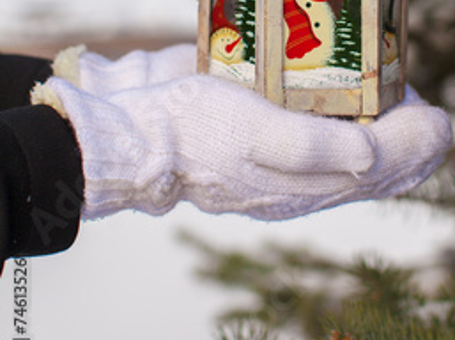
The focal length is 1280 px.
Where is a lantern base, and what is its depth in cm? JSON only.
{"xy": [321, 89], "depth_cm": 74.8}
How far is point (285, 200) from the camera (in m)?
0.721
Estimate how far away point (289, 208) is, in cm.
72.6
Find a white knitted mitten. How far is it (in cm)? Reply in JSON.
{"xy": [238, 149], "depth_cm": 69.5}
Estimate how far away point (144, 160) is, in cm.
69.3
